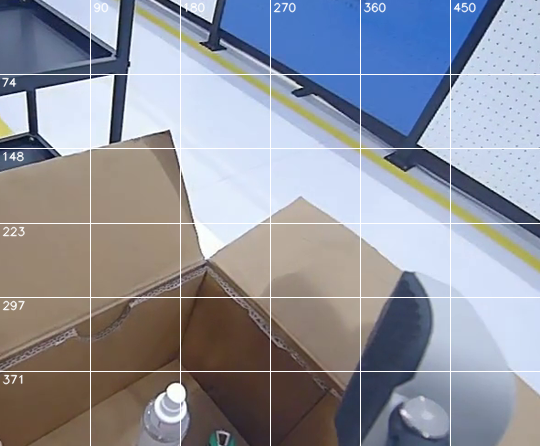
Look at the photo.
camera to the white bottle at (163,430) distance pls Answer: around 1.0 feet
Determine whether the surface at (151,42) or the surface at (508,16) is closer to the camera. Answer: the surface at (508,16)
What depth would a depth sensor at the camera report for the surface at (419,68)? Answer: around 7.6 feet
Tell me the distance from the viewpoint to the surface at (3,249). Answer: around 0.9 feet
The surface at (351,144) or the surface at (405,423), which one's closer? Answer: the surface at (405,423)
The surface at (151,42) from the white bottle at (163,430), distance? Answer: around 8.9 feet
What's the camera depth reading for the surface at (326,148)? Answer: around 7.5 feet
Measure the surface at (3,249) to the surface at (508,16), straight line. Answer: around 7.7 feet
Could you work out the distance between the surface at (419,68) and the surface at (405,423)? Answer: around 8.1 feet
